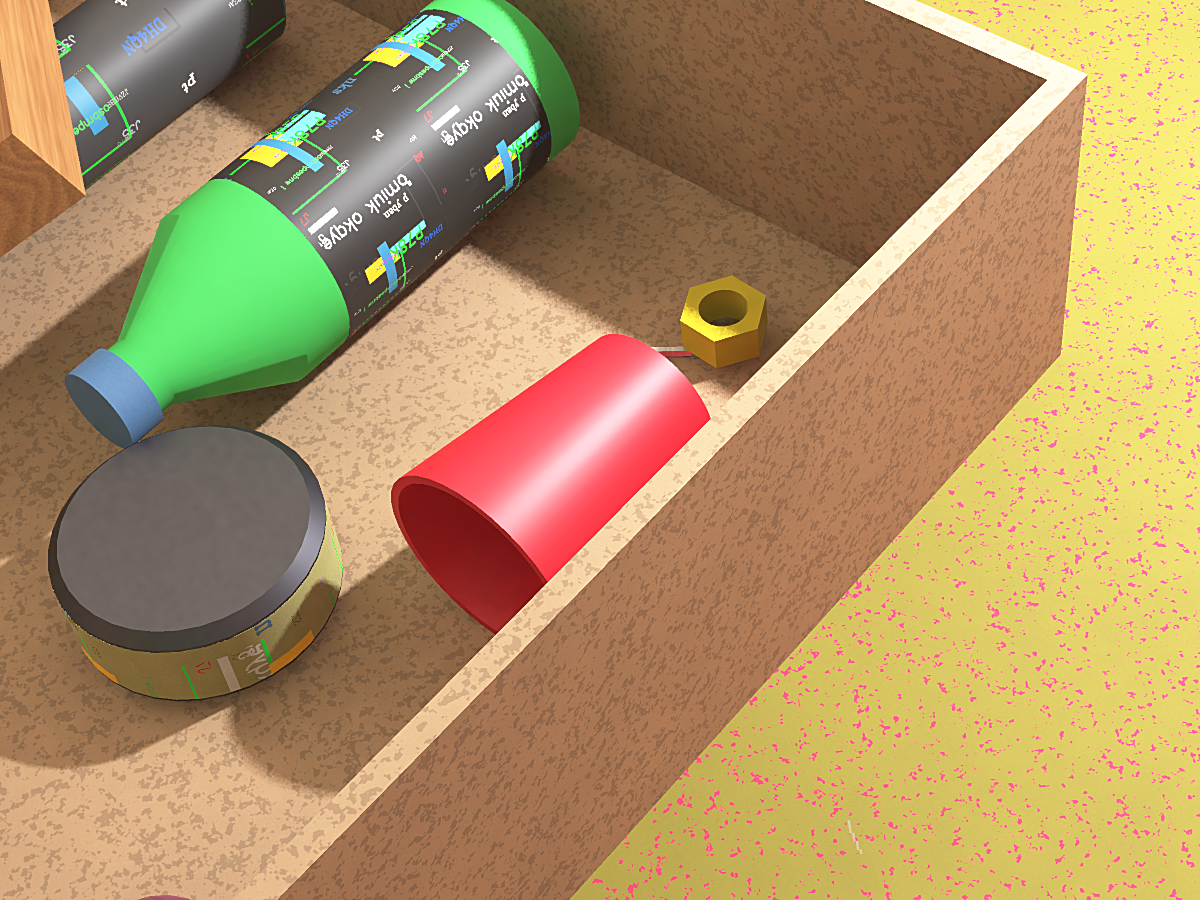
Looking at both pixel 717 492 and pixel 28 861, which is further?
pixel 28 861

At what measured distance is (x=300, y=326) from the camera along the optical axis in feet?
2.238

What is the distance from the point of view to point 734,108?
0.725 m

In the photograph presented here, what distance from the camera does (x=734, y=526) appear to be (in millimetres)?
571

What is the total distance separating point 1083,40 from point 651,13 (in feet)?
0.594

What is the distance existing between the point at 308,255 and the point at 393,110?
0.060 metres

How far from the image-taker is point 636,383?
25.03 inches

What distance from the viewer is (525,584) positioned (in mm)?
661

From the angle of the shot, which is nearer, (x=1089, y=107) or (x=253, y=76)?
(x=1089, y=107)

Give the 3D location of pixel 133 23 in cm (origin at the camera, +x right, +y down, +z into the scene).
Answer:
(-16.8, -15.3, 78.0)

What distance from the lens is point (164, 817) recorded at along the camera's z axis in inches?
24.72

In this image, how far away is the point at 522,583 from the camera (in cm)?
66.1

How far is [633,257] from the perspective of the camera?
751 millimetres

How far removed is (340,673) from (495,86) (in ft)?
0.669

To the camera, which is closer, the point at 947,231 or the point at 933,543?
the point at 947,231

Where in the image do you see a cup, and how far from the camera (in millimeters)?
[544,474], 611 millimeters

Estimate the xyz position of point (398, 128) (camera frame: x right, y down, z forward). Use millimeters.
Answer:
(-65, -104, 702)

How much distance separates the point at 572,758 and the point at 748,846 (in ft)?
0.243

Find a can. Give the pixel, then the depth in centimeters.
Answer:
(196, 562), 64.1 centimeters
